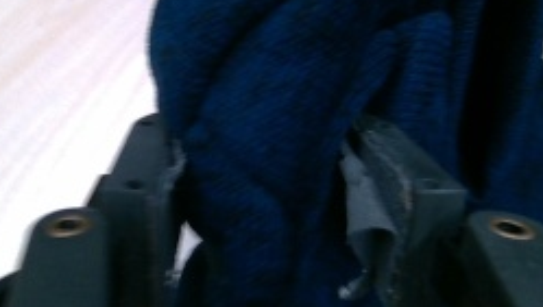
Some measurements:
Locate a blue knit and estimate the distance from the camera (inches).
(271, 192), 3.5 inches

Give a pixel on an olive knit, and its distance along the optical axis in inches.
I can't spot any olive knit.

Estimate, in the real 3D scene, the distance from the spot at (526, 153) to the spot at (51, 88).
About 9.2 inches.

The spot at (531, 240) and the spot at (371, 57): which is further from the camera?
The spot at (371, 57) is farther.

